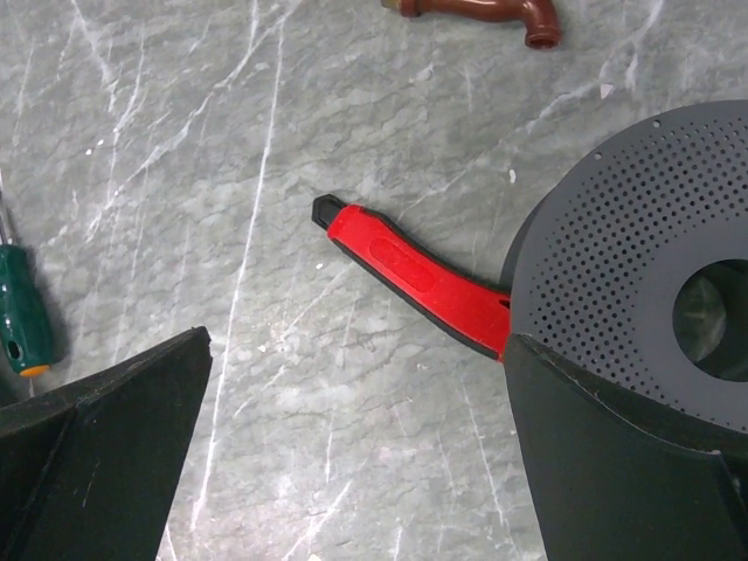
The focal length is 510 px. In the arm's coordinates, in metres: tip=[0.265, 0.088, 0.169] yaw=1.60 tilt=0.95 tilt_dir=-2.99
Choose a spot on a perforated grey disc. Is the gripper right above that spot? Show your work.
Perforated grey disc: pixel (724, 181)
Going straight down, the gripper lands at: (408, 326)
Offset right in the picture ≈ 0.149 m
Offset up in the picture ≈ 0.069 m
Picture right, in the arm's axes = (cos(yaw), sin(yaw)) = (cos(1.60), sin(1.60)) = (-0.029, 1.000)
Picture up, in the arm's axes = (-sin(yaw), cos(yaw)) = (-1.000, -0.029)
Move = offset right × picture right + offset up × picture up = 0.149 × (-0.029, 1.000) + 0.069 × (-1.000, -0.029) = (-0.073, 0.147) m
Goal = tip + move = (0.265, 0.088) + (-0.073, 0.147) = (0.192, 0.235) m
Distance to move = √((-0.073)² + 0.147²) = 0.164 m
Lined up (within 0.02 m)? 0.164 ≥ 0.02, so no
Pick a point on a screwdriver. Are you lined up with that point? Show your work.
Screwdriver: pixel (22, 316)
Going straight down, the gripper lands at: (408, 326)
Offset right in the picture ≈ -0.243 m
Offset up in the picture ≈ 0.005 m
Picture right, in the arm's axes = (cos(yaw), sin(yaw)) = (cos(1.60), sin(1.60)) = (-0.029, 1.000)
Picture up, in the arm's axes = (-sin(yaw), cos(yaw)) = (-1.000, -0.029)
Move = offset right × picture right + offset up × picture up = -0.243 × (-0.029, 1.000) + 0.005 × (-1.000, -0.029) = (0.002, -0.243) m
Goal = tip + move = (0.265, 0.088) + (0.002, -0.243) = (0.267, -0.155) m
Distance to move = √(0.002² + (-0.243)²) = 0.243 m
Lined up (within 0.02 m)? 0.243 ≥ 0.02, so no
